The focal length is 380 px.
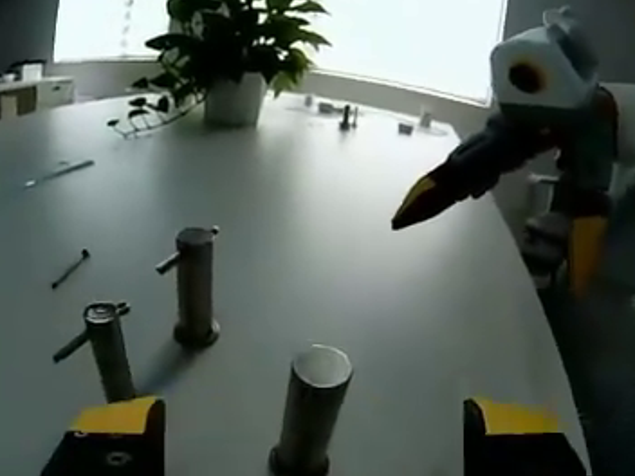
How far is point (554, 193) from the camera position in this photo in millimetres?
1661

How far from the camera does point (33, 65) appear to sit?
2.509m

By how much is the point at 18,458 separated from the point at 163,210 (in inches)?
11.30

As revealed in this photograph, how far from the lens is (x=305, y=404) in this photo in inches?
4.44

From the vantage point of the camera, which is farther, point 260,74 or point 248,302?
point 260,74

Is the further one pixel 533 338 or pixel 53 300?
pixel 533 338

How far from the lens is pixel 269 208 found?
0.408 m

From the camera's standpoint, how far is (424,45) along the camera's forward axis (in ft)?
6.736

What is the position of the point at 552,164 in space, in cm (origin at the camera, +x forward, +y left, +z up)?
(202.2, -146.7, 45.3)

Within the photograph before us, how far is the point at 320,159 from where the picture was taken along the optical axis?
0.643 meters

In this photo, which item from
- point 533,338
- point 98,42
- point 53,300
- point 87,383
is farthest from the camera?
point 98,42

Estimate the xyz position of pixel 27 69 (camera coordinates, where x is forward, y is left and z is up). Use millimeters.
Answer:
(2469, 2613, 1544)

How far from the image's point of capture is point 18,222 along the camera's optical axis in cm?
28.4

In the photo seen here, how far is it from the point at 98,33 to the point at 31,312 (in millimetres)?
3711

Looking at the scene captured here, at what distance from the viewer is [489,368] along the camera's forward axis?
220 mm

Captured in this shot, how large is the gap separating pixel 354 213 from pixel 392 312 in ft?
0.605

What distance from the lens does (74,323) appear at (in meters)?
0.194

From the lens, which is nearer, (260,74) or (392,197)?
(392,197)

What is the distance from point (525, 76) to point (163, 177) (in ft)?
1.353

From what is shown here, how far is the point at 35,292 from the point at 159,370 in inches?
4.66

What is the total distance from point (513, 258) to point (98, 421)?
0.412 meters

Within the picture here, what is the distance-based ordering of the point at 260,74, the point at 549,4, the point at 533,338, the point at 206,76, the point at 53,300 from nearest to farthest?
1. the point at 53,300
2. the point at 533,338
3. the point at 206,76
4. the point at 260,74
5. the point at 549,4

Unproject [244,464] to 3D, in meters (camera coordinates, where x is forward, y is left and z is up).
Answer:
(0.141, 0.031, -0.097)
